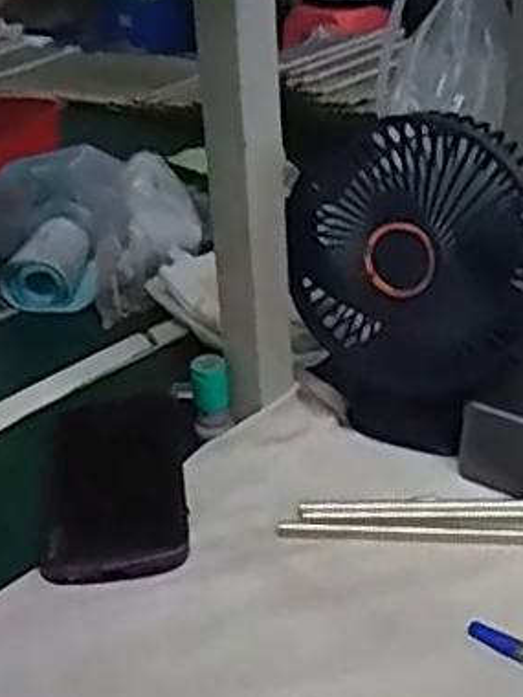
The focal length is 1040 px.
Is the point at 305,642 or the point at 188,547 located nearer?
the point at 305,642

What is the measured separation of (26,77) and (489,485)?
1307 mm

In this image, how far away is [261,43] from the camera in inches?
21.14

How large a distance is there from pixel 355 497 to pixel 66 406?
0.736 feet

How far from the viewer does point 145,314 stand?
817 millimetres

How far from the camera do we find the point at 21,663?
0.469 metres

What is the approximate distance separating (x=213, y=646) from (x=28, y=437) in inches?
9.46

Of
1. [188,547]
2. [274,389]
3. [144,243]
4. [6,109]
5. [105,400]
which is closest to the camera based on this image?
[188,547]

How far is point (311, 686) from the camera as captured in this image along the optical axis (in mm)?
468

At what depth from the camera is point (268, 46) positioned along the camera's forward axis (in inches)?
21.29

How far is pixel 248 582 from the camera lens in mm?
524

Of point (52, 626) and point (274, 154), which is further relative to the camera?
point (274, 154)

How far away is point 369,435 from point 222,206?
6.86 inches

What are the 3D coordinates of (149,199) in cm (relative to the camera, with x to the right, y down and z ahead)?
(-8.8, -11.7, 81.5)

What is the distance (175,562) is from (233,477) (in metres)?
0.079

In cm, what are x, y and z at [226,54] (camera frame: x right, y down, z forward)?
(-1.8, -14.7, 52.6)

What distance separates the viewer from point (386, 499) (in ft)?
1.917

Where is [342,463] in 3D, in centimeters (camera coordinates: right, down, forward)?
(4.7, 6.8, 61.8)

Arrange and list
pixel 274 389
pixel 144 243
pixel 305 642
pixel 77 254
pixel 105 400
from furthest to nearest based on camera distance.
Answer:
pixel 77 254 → pixel 144 243 → pixel 105 400 → pixel 274 389 → pixel 305 642

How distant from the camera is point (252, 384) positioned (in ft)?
2.034

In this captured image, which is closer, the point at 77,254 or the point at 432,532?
the point at 432,532

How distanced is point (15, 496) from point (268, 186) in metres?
0.231

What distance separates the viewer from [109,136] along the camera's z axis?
4.625ft
